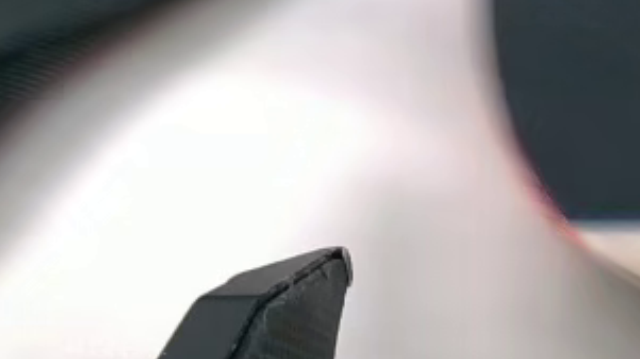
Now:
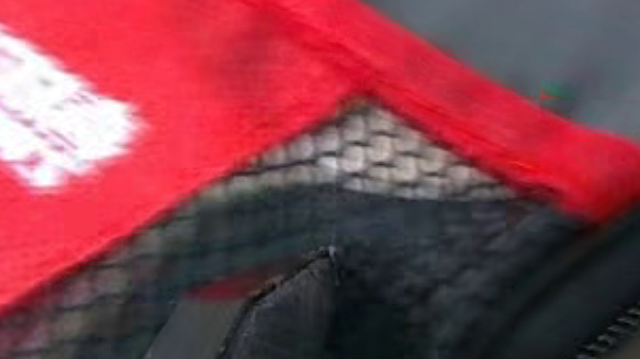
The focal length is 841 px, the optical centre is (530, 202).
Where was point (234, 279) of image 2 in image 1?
on the gripper
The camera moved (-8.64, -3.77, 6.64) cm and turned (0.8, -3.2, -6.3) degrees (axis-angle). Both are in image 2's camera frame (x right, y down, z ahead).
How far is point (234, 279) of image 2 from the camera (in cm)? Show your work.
Same point in image 1: it moves with the camera, so can't triangulate
Depth ≈ 8.6 cm
